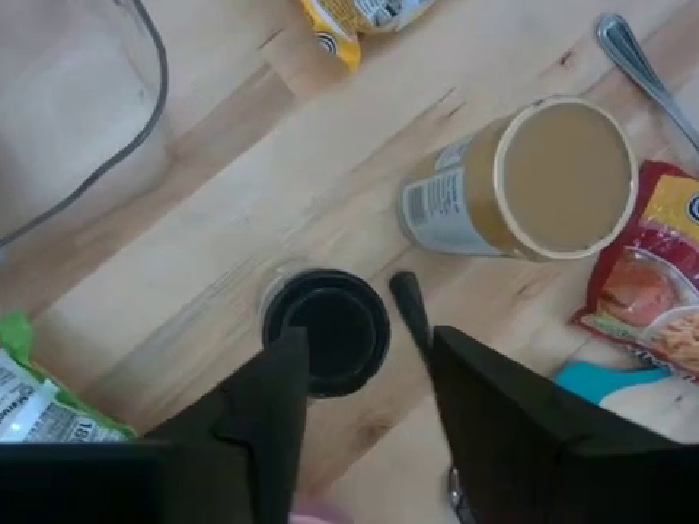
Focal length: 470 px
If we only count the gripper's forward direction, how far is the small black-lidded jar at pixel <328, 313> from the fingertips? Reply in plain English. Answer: Still 4.7 cm.
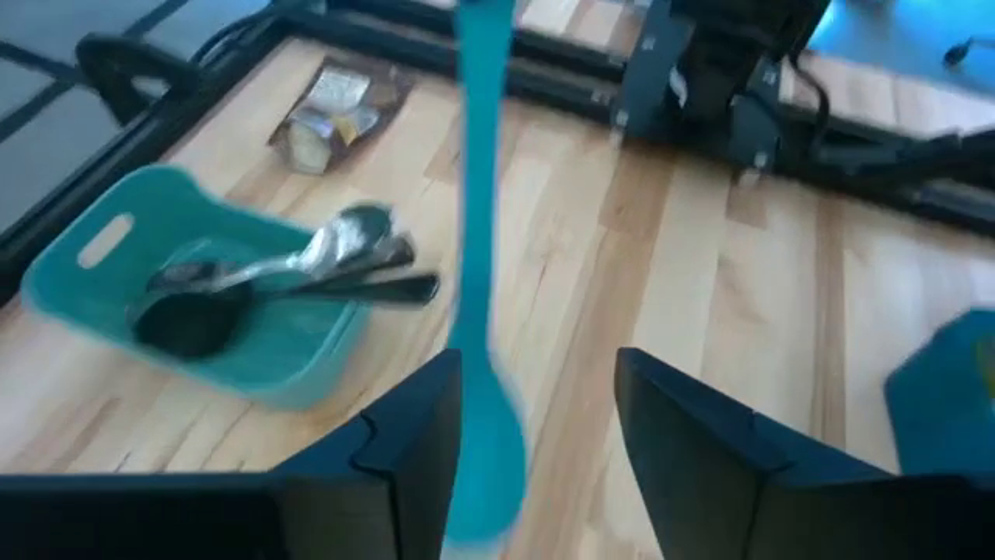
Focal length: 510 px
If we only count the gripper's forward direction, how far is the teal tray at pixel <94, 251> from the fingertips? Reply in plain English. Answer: Still 16.8 cm.
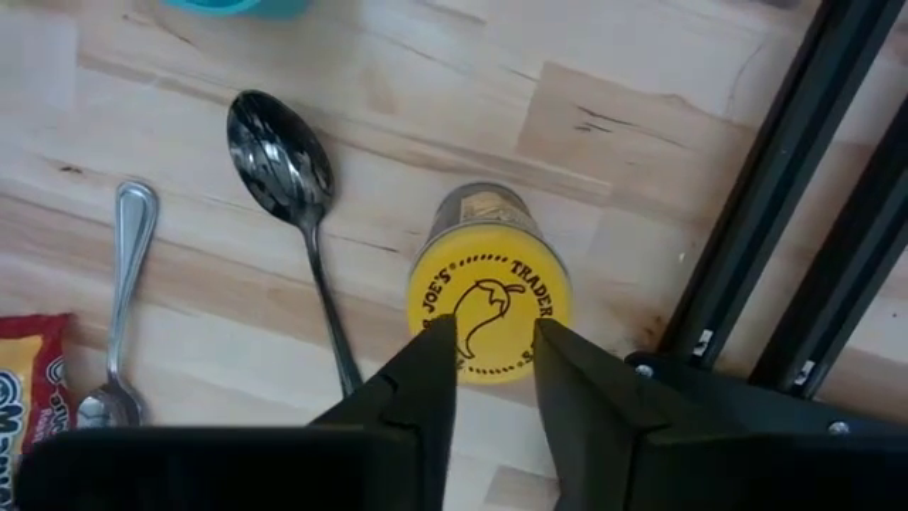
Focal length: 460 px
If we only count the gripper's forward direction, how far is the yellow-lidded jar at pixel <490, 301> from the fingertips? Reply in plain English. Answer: Still 2.3 cm.
